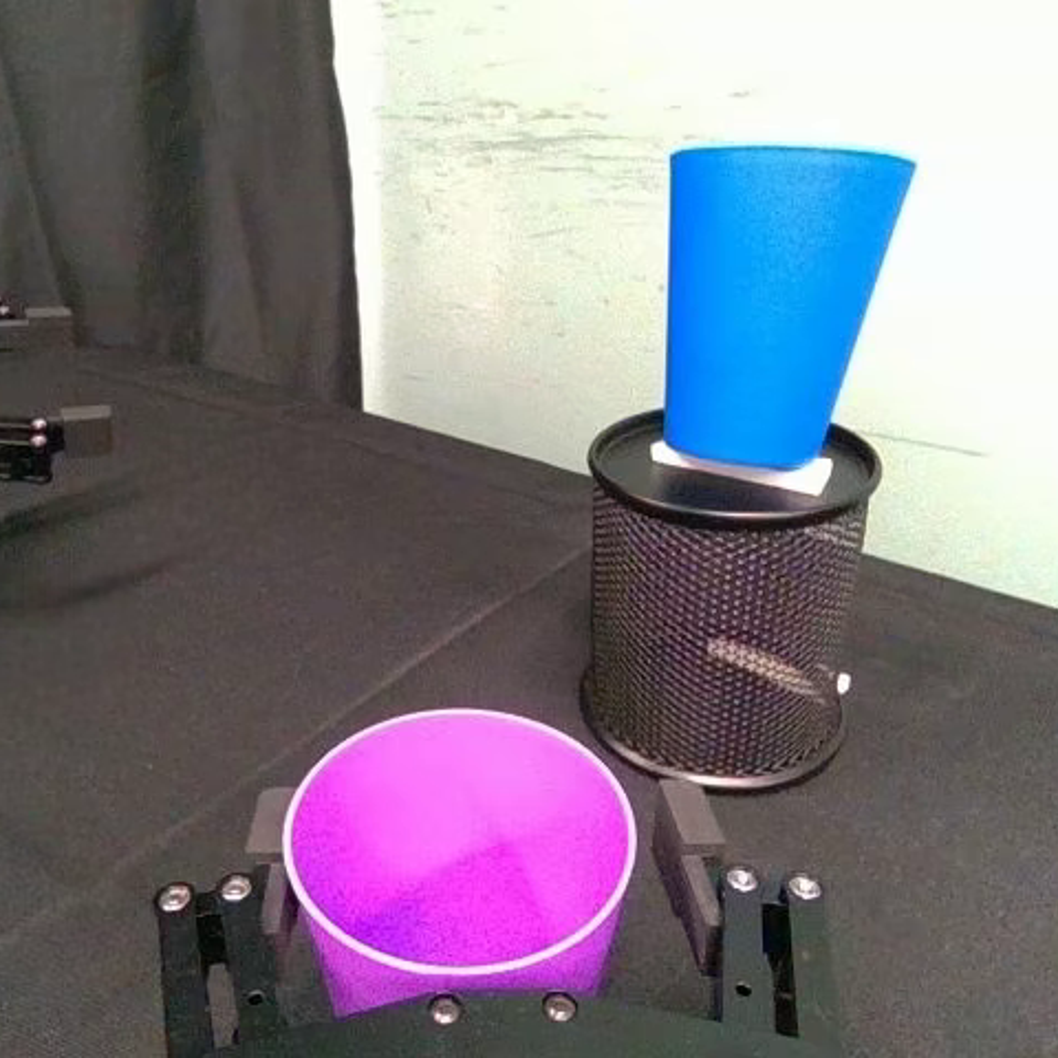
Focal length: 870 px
Input: In this image, is the blue cup near 781,230 narrower than 100 mm?
Options: No | Yes
Output: Yes
Input: Need depth of the purple cup near 463,838 from the camera.
Options: 169 mm | 86 mm | 332 mm
Output: 169 mm
Input: What is the length of the blue cup near 781,230 at its widest or tallest, whichever is longer?
Options: 52 mm | 132 mm | 32 mm | 83 mm
Output: 83 mm
